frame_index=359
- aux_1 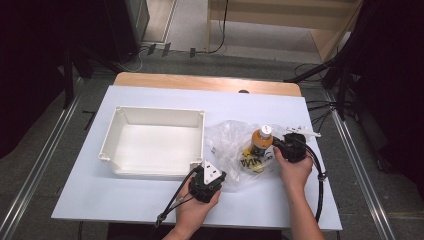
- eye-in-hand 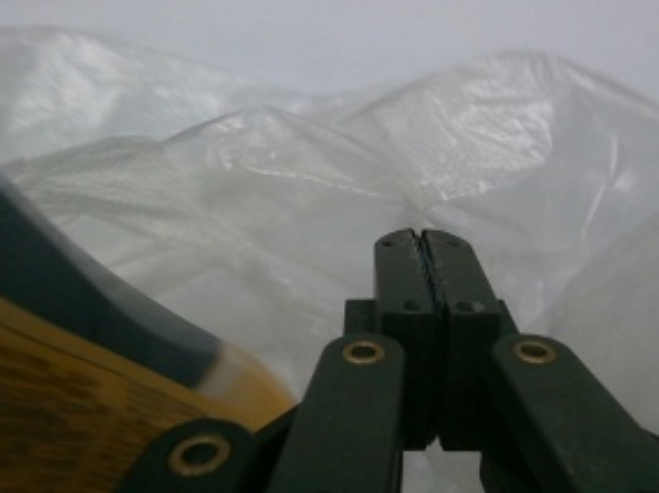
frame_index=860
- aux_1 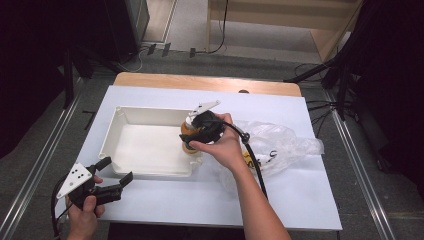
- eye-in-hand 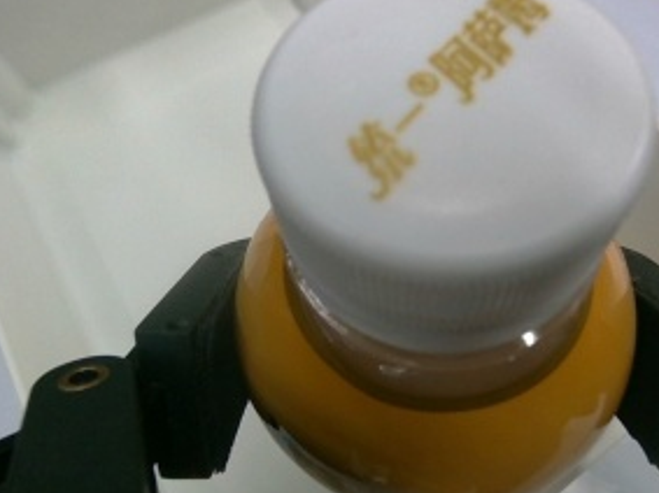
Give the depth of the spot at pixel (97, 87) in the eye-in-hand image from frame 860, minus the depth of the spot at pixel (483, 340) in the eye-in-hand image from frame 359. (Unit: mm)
203 millimeters

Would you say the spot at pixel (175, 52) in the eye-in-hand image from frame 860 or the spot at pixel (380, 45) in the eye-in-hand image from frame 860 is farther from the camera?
the spot at pixel (175, 52) in the eye-in-hand image from frame 860

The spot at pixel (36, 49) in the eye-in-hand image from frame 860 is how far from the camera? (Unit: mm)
264 millimeters

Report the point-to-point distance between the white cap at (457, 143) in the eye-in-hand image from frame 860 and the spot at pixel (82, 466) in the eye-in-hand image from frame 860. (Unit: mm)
52 millimeters

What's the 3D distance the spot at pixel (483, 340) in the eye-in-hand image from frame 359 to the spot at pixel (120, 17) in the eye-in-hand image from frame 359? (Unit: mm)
312 millimeters

